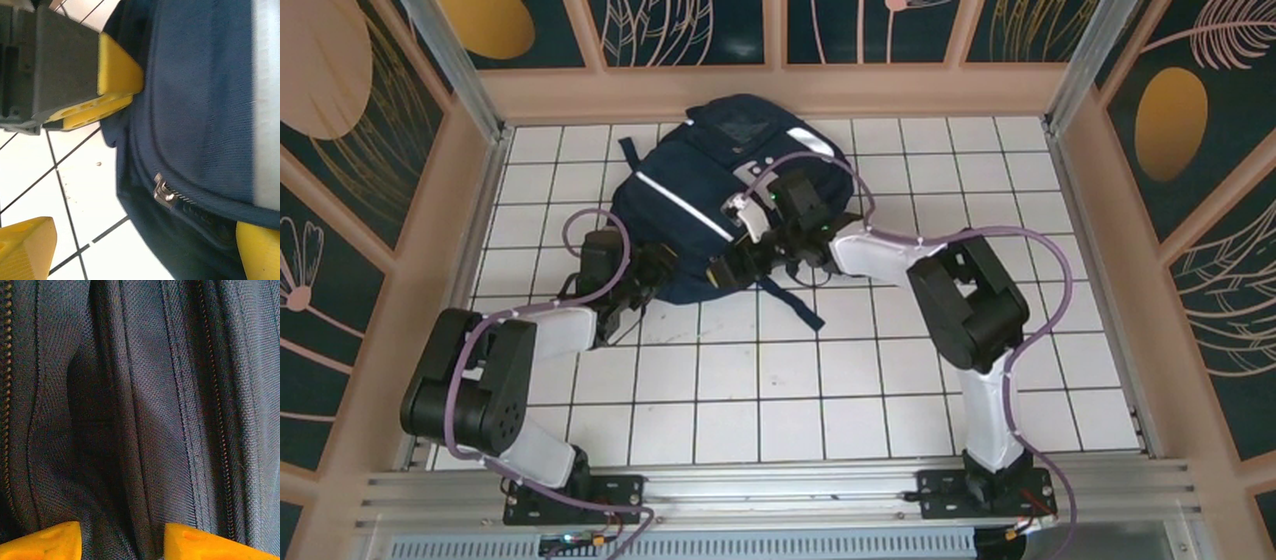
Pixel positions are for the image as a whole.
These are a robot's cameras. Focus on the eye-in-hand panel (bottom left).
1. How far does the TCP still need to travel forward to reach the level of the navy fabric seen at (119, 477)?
9 millimetres
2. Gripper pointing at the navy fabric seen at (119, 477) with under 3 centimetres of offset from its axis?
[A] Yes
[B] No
A
